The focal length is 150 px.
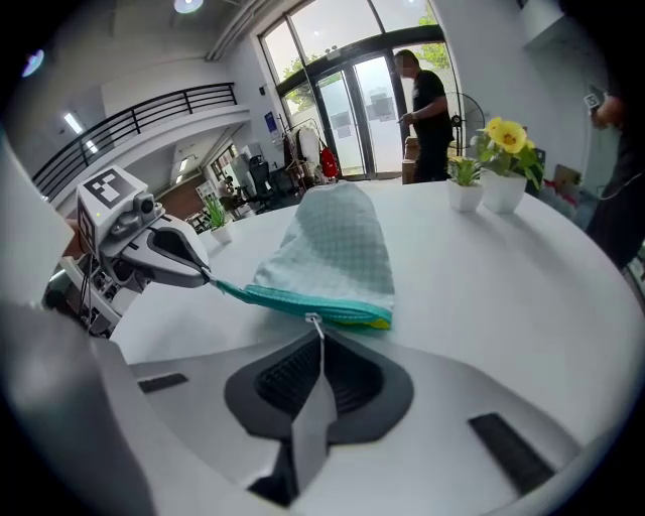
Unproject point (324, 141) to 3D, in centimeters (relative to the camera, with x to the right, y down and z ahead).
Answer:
(1.8, -245.2, 286.8)

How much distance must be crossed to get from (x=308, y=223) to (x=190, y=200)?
611.7cm

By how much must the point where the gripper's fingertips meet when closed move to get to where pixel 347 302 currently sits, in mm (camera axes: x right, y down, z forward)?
(26, -14, 12)

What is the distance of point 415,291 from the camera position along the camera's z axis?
12.9 cm

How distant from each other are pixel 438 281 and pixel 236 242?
41.2 centimetres

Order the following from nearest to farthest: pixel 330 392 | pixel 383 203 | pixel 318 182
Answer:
pixel 330 392, pixel 383 203, pixel 318 182

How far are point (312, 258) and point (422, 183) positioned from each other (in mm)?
376

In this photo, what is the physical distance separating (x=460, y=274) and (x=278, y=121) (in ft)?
13.527

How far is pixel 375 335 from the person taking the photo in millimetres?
113

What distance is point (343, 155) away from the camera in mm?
2994

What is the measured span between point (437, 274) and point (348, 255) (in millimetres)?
97

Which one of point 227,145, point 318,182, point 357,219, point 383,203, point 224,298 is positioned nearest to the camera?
point 357,219

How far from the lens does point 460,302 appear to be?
105 millimetres

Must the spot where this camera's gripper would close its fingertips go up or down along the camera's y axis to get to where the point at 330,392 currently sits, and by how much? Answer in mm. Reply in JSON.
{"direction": "down", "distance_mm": 48}

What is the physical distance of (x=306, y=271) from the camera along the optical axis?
16.0cm

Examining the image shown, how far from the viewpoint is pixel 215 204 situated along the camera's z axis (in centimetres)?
33.7

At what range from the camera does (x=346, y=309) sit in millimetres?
116

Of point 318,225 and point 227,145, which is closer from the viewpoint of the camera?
point 318,225

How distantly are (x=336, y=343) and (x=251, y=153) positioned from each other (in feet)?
15.000

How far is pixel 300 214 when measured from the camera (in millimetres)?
205

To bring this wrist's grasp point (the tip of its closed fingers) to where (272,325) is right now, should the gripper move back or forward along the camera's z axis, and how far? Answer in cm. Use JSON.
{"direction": "forward", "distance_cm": 3.7}

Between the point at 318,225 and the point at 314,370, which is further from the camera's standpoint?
the point at 318,225

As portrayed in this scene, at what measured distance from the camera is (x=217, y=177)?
4.364 metres

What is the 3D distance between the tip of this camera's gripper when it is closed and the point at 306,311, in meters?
0.017

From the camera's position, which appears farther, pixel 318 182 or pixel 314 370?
pixel 318 182

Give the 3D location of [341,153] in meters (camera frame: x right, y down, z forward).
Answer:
(0.395, -2.214, 2.982)

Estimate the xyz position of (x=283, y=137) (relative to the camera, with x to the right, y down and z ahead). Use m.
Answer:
(-0.854, -2.523, 2.760)
